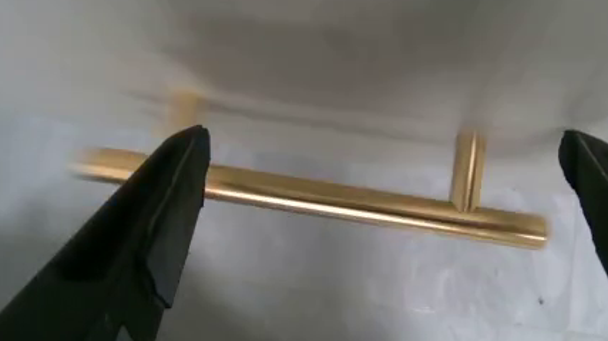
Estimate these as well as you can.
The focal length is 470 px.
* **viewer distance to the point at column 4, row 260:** 600 millimeters
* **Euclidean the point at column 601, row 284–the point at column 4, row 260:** 719 millimeters
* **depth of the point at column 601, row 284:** 532 millimeters
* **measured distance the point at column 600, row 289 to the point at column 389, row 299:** 258 millimeters
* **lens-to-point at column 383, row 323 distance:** 547 millimeters
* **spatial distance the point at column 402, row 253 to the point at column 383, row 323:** 84 millimeters
